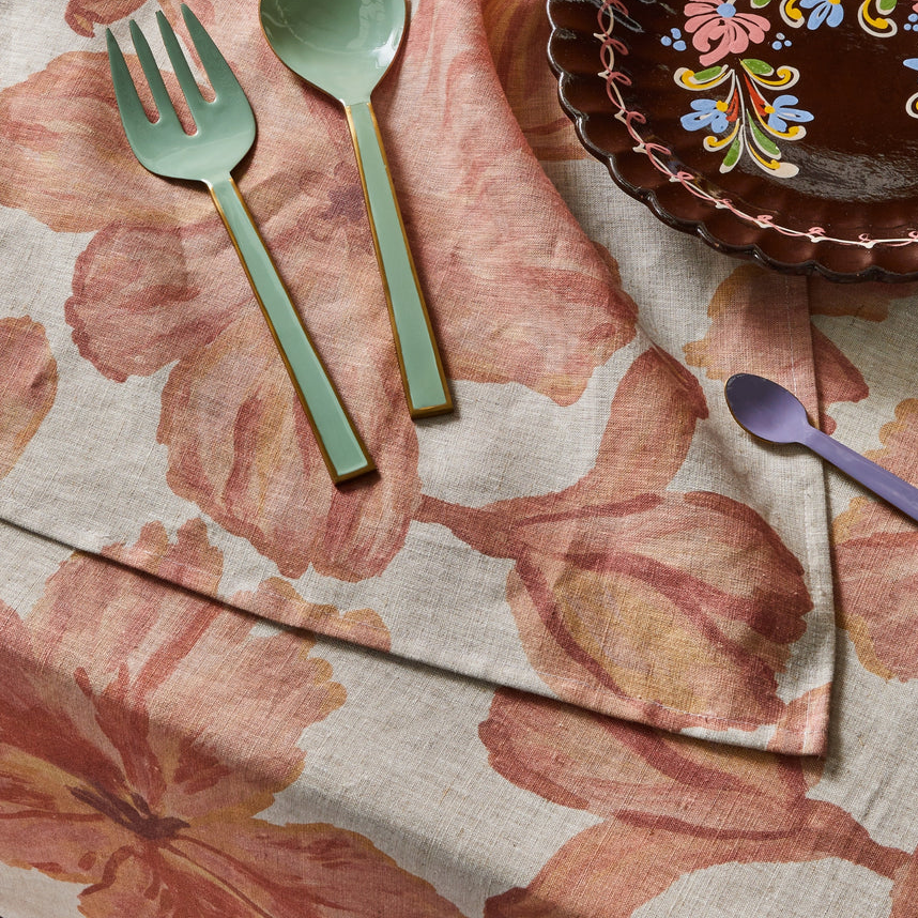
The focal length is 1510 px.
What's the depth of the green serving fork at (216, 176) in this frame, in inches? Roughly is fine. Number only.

29

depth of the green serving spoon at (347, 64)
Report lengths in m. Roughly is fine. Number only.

0.78

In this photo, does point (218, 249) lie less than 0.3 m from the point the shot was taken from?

no

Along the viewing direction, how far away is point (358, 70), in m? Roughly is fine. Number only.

0.77

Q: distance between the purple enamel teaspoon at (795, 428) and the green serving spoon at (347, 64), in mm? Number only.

295

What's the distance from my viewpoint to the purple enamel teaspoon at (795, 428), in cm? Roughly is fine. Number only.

70

